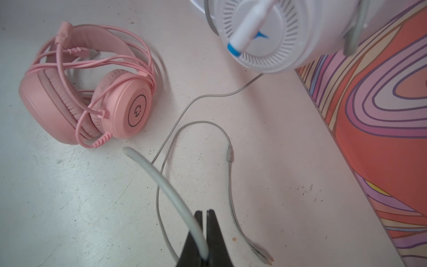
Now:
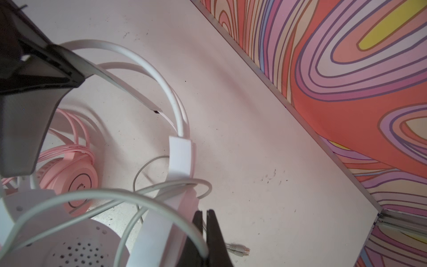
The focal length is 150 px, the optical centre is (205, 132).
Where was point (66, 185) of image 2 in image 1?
[136, 93]
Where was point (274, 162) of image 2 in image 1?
[311, 176]
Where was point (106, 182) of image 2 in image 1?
[152, 123]
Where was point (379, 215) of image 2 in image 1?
out of view
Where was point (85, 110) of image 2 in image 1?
[154, 55]
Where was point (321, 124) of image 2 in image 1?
[361, 159]
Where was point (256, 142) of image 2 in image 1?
[298, 150]
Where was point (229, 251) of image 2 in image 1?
[252, 251]
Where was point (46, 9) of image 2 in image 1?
out of view
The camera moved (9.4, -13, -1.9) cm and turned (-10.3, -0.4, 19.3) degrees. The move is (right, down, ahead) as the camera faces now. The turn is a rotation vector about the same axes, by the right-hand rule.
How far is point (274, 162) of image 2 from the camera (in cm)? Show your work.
In image 1: (311, 176)
Lens distortion: small
Corrected for the turn = (311, 176) rotated by (10.3, 0.4, -19.3) degrees = (315, 112)
Shift in y = 112 - 162 = -50 px
Pixels from centre = 112 - 132 = -20 px
Depth = (focal length · move down - pixels from centre · move ahead) / shift = (150 · (-13) - (-20) · (-1.9)) / (-50) = (-1950 - 38) / (-50) = -1988 / (-50) = 39.8 cm
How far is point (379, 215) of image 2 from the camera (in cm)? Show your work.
In image 1: out of view, so can't triangulate
Depth ≈ 44.2 cm
